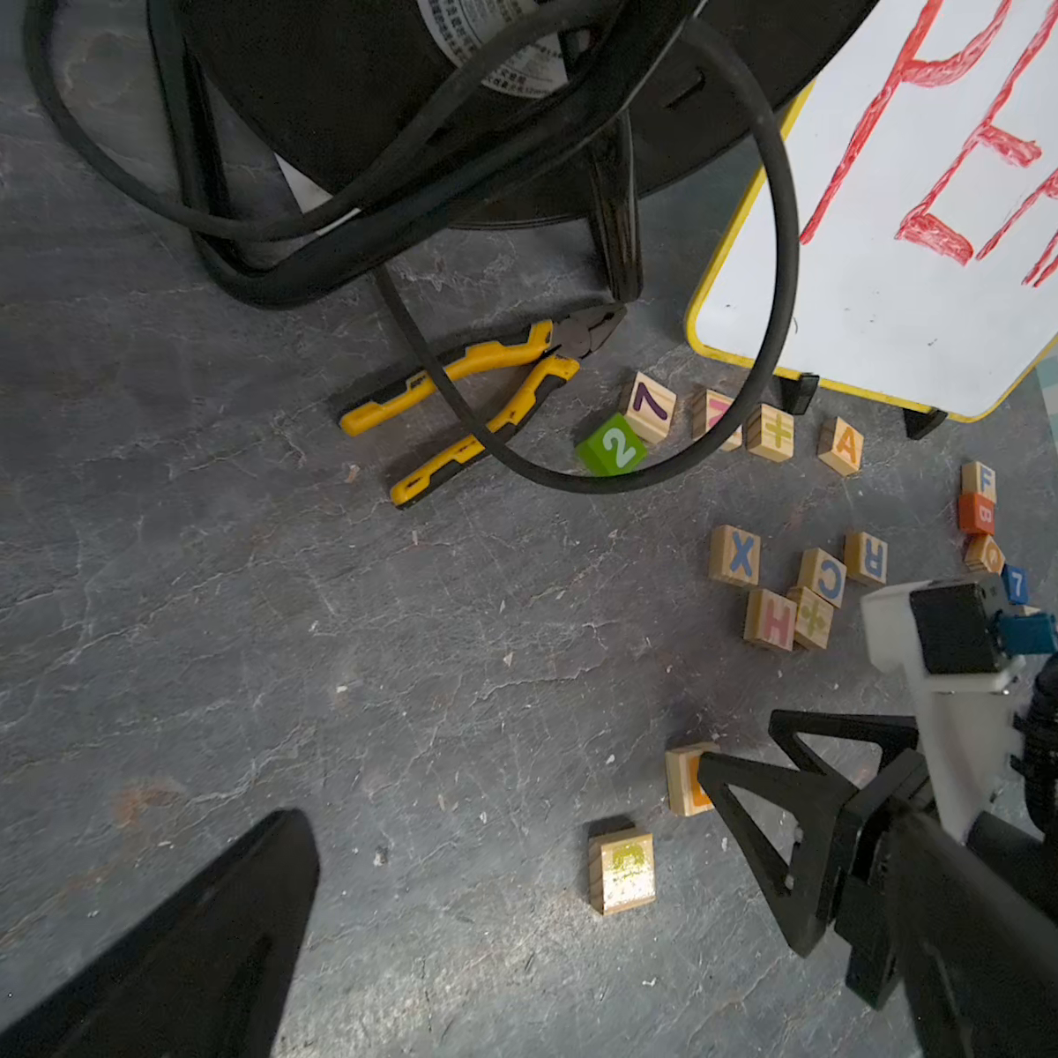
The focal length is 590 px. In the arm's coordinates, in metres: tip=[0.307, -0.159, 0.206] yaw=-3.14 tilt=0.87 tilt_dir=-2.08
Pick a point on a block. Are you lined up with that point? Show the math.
Block: pixel (844, 447)
Going straight down, the gripper lands at: (377, 744)
Gap right in the picture: about 0.309 m
Gap up in the picture: about 0.181 m
Picture right, in the arm's axes = (cos(yaw), sin(yaw)) = (cos(-3.14), sin(-3.14)) = (-1.000, -0.002)
Picture up, in the arm's axes = (-sin(yaw), cos(yaw)) = (0.002, -1.000)
Move = gap right * picture right + gap up * picture up = 0.309 * (-1.000, -0.002) + 0.181 * (0.002, -1.000) = (-0.309, -0.182) m
Goal = tip + move = (0.307, -0.159) + (-0.309, -0.182) = (-0.002, -0.341) m
Length of the move = sqrt((-0.309)^2 + (-0.182)^2) = 0.359 m
Lined up (within 0.02 m)? 0.359 >= 0.02, so no
